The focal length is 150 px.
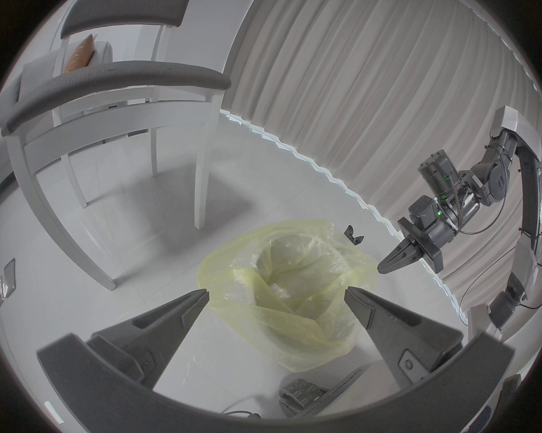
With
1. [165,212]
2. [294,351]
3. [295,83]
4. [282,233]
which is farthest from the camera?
[295,83]

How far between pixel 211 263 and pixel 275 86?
173.6 cm

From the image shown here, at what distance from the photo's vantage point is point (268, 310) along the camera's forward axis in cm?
17.4

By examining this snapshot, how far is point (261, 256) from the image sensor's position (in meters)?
0.233

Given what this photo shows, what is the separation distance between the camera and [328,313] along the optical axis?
219 mm

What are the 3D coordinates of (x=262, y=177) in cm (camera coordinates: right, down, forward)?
(-5.1, -22.9, 86.4)

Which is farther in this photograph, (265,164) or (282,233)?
(265,164)

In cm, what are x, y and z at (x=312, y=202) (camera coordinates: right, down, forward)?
(25.2, -8.5, 88.7)

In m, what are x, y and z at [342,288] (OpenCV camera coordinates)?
(0.144, 0.145, 0.266)

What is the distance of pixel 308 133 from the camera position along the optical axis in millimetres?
1259

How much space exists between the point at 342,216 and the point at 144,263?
3.358 ft

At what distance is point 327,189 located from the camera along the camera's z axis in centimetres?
112.3

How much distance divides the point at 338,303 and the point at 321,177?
118.2 cm

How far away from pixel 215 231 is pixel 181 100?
1.330ft

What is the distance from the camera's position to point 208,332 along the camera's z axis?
29.4 cm

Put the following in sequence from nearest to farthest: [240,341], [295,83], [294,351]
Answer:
[294,351], [240,341], [295,83]

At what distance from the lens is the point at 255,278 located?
0.203 metres

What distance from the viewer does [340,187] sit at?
4.185ft

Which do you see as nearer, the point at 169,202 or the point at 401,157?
the point at 169,202

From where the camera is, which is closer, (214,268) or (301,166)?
(214,268)

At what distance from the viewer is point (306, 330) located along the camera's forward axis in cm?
18.1

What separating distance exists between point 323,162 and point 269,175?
698 millimetres

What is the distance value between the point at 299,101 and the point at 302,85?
167 mm
